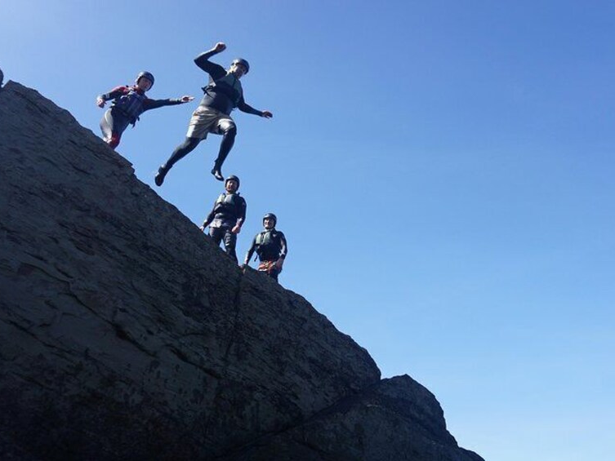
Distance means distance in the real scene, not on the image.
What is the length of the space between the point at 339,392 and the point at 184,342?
3105mm

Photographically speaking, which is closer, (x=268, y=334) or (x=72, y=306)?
(x=72, y=306)

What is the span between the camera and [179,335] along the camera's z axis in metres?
8.79

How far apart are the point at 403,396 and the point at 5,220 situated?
7.33 metres

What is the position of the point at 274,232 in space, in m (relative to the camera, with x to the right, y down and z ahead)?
(-0.80, 0.06, 14.73)

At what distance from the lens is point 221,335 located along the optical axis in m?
9.34

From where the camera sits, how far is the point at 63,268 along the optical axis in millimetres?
8023

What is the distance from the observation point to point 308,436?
9.27 meters

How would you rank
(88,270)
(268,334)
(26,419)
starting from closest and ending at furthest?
(26,419), (88,270), (268,334)

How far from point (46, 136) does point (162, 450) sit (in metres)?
4.71

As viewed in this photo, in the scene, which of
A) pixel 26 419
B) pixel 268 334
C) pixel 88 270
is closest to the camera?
pixel 26 419

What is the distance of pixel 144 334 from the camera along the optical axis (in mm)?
8392

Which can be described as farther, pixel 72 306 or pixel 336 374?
pixel 336 374

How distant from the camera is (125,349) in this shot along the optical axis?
809 centimetres

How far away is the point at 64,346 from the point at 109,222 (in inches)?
80.7

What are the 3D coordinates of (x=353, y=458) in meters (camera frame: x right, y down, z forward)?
(0.70, 3.49, 9.47)

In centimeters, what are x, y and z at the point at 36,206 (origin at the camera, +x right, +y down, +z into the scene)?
(-360, -32, 818)

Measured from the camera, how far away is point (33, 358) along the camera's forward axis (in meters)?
7.27

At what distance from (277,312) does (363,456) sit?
266cm

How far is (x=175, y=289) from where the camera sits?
915 cm

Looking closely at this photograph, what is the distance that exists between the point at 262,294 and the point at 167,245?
1.88 m

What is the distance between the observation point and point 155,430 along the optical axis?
790cm

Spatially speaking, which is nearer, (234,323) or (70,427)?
(70,427)
